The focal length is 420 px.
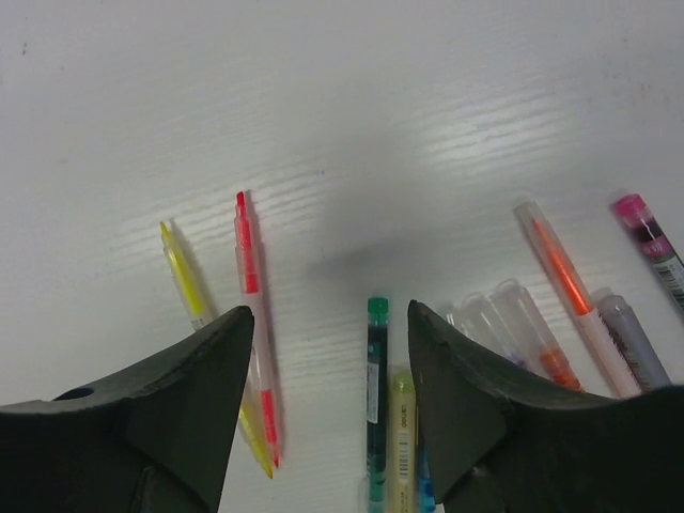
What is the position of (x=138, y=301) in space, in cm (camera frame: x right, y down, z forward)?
(-10.0, 2.1, 20.4)

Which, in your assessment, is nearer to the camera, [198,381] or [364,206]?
[198,381]

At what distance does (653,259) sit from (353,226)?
0.124 meters

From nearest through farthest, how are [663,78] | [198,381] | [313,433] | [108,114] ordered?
1. [198,381]
2. [663,78]
3. [108,114]
4. [313,433]

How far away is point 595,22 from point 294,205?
0.454ft

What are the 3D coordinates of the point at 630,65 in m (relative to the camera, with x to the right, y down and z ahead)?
(0.111, -0.075, 0.162)

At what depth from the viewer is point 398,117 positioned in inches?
6.86

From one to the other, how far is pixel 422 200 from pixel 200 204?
9.9 cm

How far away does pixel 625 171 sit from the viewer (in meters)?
0.169

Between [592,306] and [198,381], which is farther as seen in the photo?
[592,306]

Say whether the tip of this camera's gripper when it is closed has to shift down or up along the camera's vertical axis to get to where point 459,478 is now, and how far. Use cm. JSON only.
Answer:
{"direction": "down", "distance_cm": 2.3}

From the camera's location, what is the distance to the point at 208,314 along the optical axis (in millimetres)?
199

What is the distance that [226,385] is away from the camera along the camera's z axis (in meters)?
0.112

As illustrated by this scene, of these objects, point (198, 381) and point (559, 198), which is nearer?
point (198, 381)

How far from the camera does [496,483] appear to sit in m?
0.064

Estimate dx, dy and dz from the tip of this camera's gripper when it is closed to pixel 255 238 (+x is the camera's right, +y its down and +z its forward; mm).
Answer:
(-34, -29, 42)

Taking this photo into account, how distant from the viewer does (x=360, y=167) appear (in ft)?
0.590

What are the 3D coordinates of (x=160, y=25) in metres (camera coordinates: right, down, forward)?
(-0.077, -0.099, 0.176)

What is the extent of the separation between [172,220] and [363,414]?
0.421ft

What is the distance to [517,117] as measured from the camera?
0.556ft

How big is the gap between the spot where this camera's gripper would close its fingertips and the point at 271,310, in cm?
5.6

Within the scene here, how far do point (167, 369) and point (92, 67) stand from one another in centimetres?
16.0

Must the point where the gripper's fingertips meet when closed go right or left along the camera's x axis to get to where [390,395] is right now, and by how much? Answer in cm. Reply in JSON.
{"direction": "right", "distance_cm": 2.7}

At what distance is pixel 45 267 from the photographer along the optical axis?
8.08 inches

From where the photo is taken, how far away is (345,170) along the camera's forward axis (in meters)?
0.181

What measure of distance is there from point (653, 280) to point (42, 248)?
27.9cm

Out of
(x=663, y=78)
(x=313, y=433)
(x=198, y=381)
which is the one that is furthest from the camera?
(x=313, y=433)
